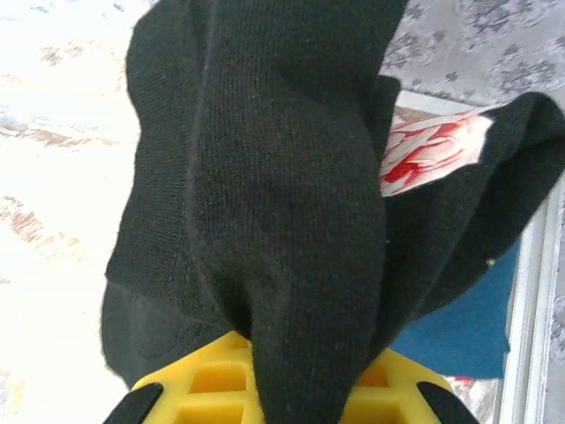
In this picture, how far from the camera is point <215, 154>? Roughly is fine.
0.06 metres

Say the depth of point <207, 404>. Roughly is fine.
0.06 metres

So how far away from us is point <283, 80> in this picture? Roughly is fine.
0.06 metres

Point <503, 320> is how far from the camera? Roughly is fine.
0.24 metres

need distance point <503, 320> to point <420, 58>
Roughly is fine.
0.23 metres

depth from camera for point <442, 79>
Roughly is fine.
0.34 metres

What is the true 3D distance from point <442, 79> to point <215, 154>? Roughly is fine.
0.34 metres

